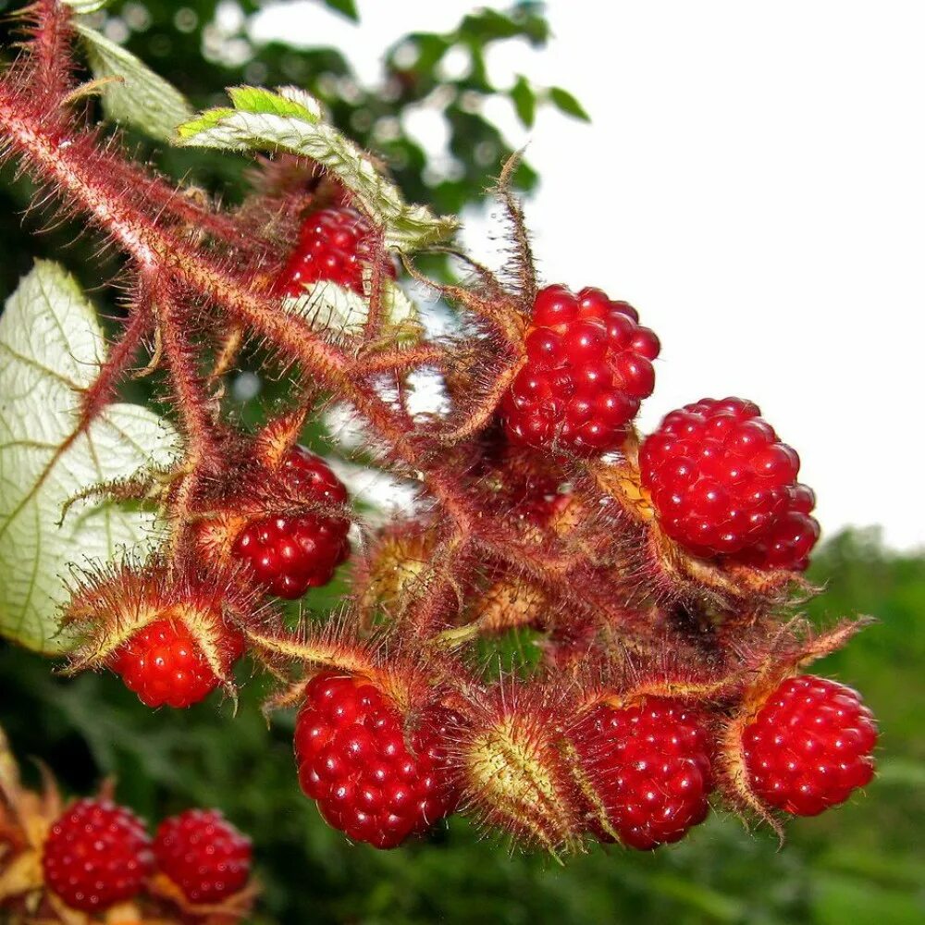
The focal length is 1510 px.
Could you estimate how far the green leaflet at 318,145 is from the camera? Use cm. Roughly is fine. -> 12
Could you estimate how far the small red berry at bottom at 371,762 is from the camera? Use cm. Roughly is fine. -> 11
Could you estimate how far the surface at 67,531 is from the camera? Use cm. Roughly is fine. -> 13
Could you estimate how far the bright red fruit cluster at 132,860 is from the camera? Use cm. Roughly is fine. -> 17
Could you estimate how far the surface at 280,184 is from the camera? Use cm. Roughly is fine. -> 14
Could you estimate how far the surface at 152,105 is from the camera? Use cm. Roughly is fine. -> 15
